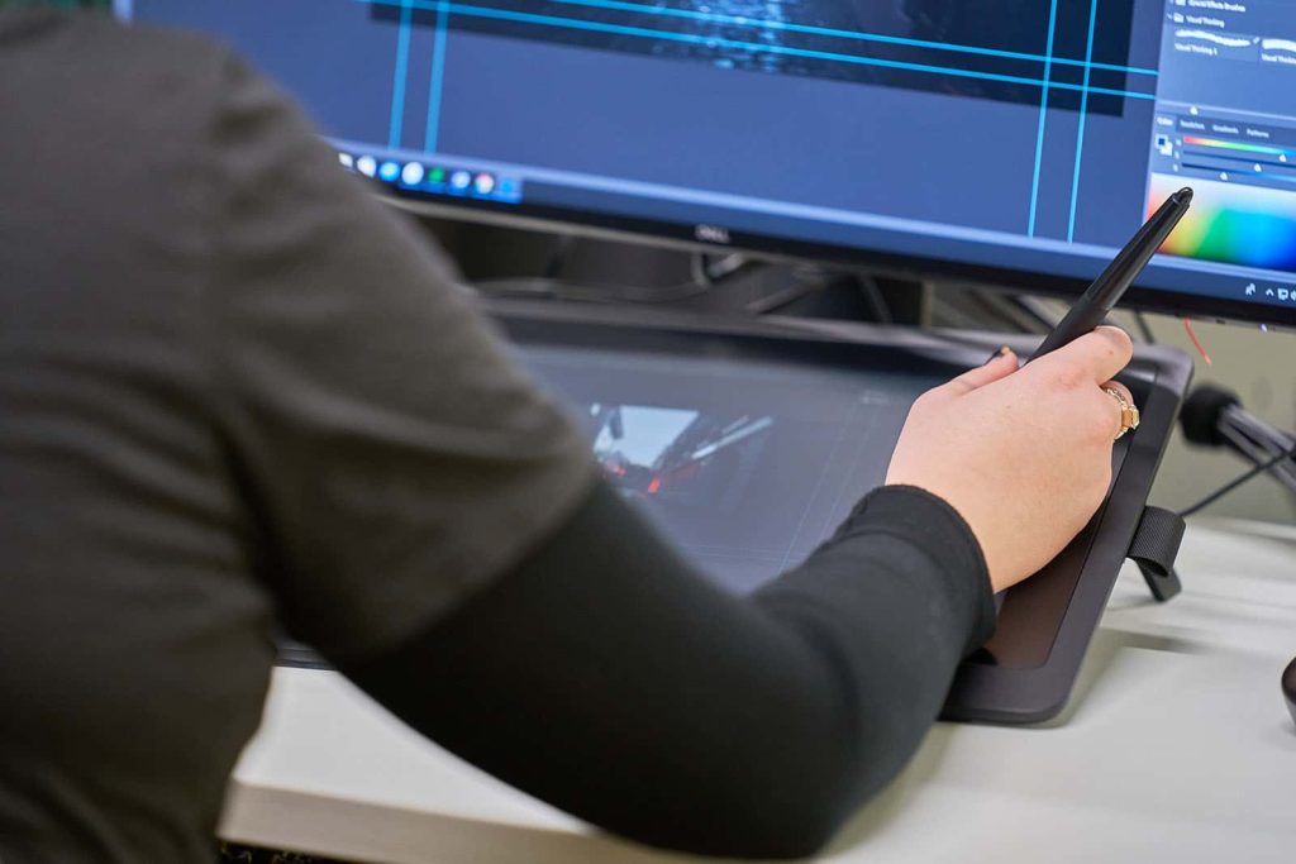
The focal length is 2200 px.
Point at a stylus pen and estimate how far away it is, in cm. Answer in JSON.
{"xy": [1118, 275], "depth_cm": 93.1}
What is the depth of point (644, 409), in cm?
104.9
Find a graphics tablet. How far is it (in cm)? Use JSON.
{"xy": [814, 453], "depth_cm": 101.1}
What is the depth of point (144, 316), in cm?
64.4
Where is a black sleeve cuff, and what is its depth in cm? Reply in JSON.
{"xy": [934, 543], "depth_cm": 81.7}
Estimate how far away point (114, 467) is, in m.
0.649
